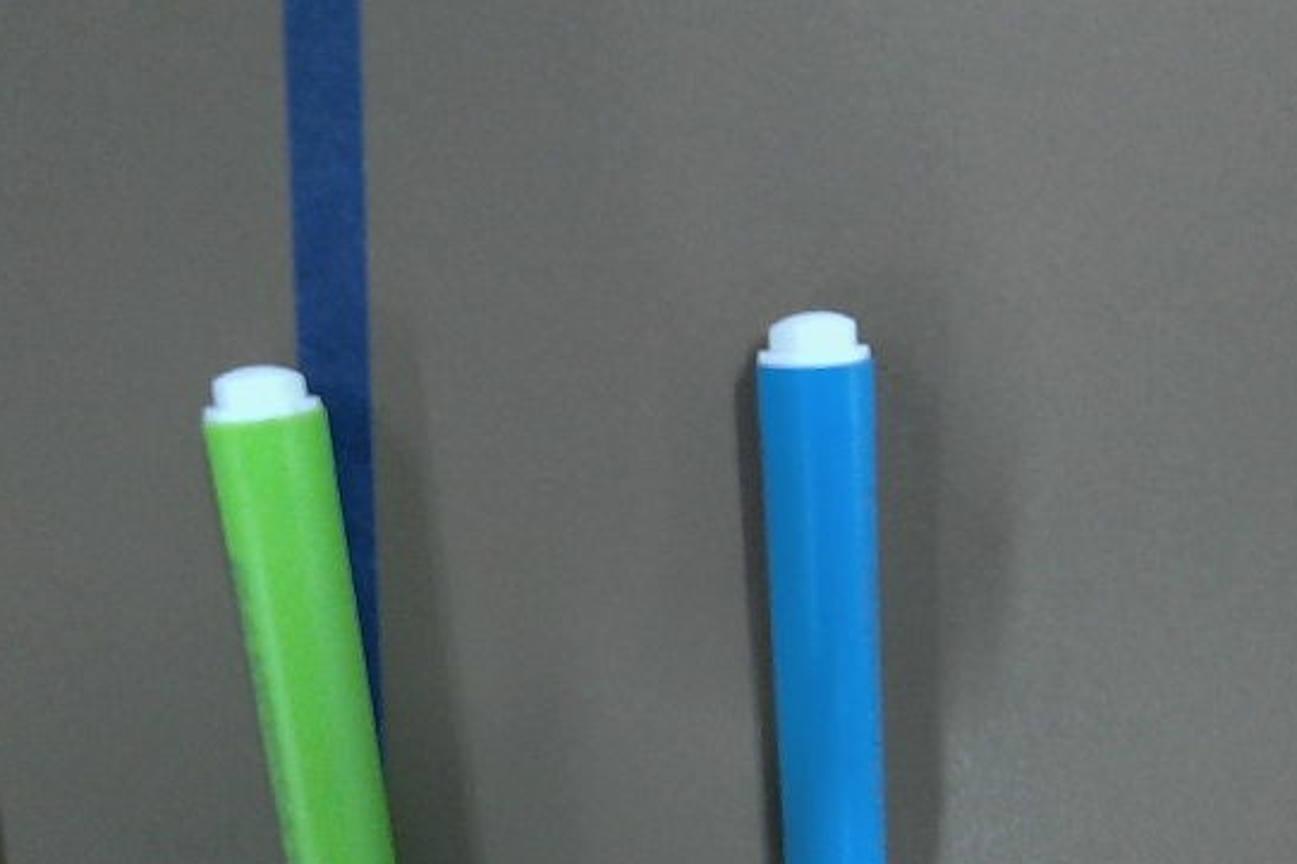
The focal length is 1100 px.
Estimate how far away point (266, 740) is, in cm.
15.8
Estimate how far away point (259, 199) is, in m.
0.15
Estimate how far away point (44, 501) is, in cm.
16.0
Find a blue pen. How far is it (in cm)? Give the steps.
Position in the image: (812, 364)
Endpoints: (778, 720), (879, 716)
Size in the image = sqrt((879 - 778)^2 + (720 - 716)^2) = 101 px
Physical size ≈ 1.4 cm
Distance = focal length * physical size / size in the image = 1100 * 1.4 / 101 = 15.2 cm
